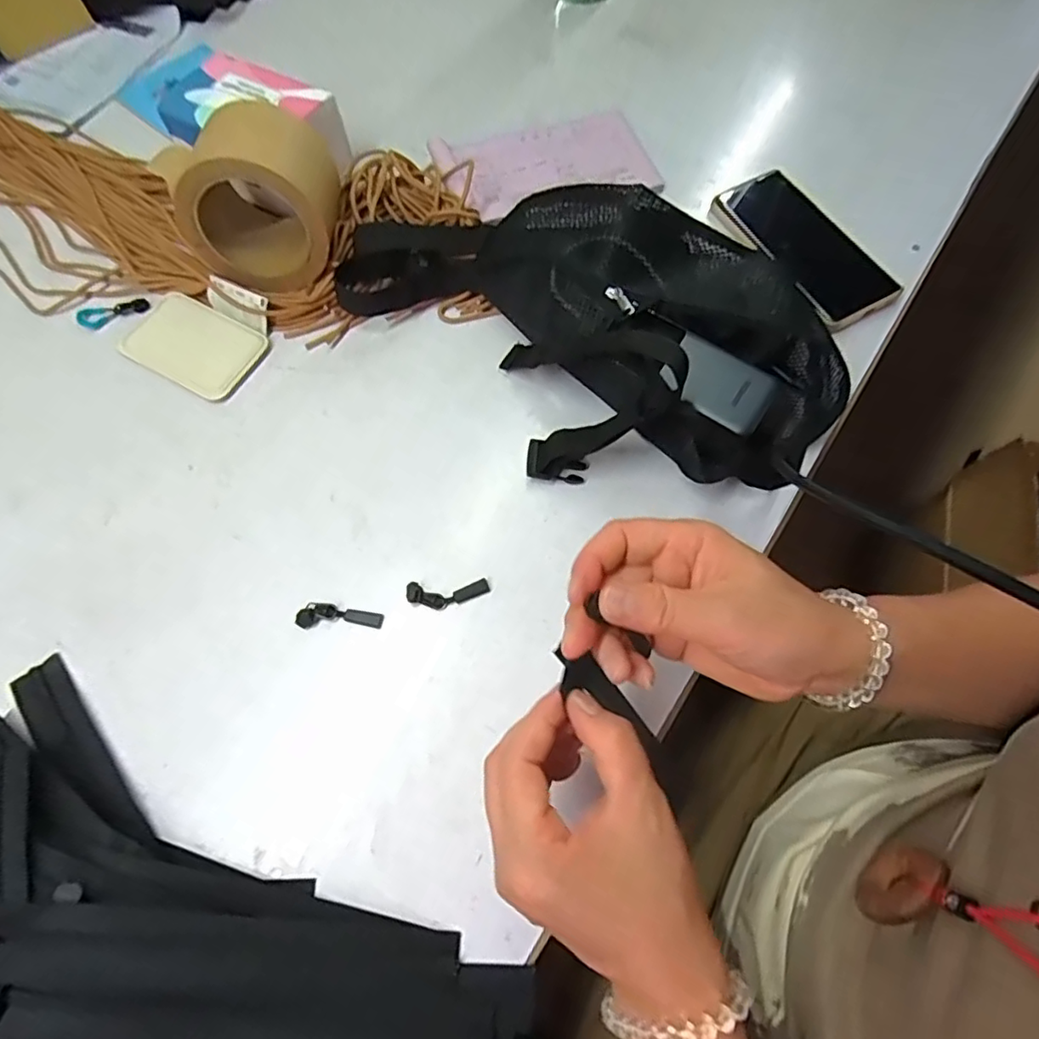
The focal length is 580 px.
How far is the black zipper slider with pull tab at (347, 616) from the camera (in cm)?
38.0
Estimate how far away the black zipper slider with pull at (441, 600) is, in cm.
38.5
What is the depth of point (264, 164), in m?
0.40
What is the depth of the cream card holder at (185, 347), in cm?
46.2
